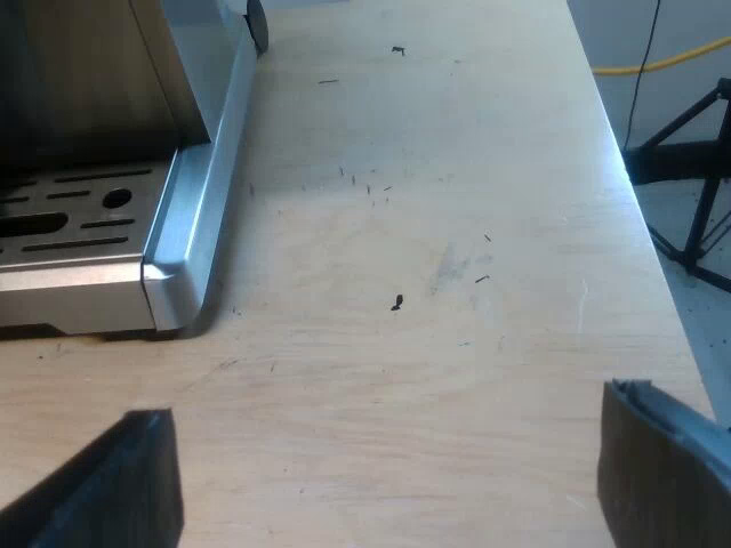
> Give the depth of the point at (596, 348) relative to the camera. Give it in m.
~0.398 metres
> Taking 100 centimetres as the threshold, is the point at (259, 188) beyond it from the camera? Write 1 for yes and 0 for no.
0
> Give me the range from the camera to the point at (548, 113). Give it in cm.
~54.9 centimetres
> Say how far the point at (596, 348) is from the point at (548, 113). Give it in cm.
~22.8 centimetres
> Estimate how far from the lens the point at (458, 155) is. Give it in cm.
~52.8 centimetres
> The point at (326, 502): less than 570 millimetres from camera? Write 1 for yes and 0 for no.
1
